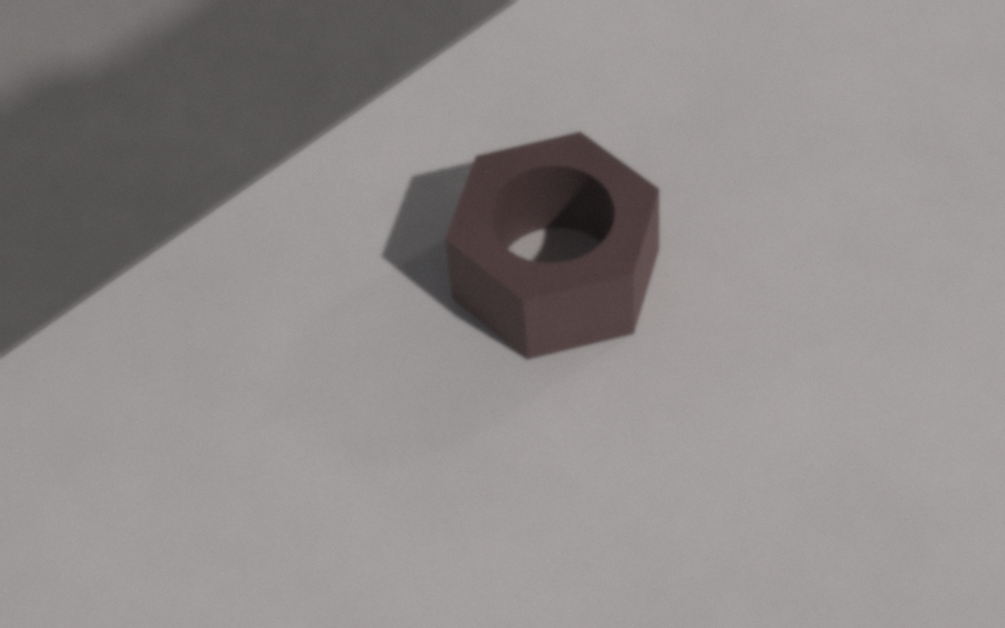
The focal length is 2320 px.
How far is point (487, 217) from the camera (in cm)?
46.4
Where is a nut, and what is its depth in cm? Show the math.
Position in the image: (547, 200)
Opposite edges: (449, 269), (659, 221)
Span in the image = √((659 − 449)² + (269 − 221)²) = 215 px
Real span ≈ 4.3 cm
Depth = focal length × real span ÷ span in the image = 2320 × 4.3 ÷ 215 = 46.4 cm
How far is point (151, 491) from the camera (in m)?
0.455
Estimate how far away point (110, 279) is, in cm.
149.3
